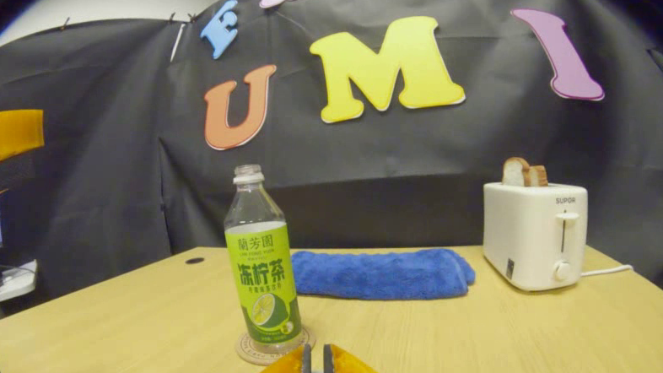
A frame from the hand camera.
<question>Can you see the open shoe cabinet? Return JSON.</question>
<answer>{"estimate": false}</answer>
<question>Give the pixel coordinates of a coaster. Return JSON.</question>
<answer>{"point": [251, 354]}</answer>
<question>distance camera the white toaster
Measure in cm. Return JSON.</question>
<answer>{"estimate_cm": 27.2}</answer>
<question>camera to the bottle distance pls
Measure in cm. Return JSON.</question>
<answer>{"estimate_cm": 22.5}</answer>
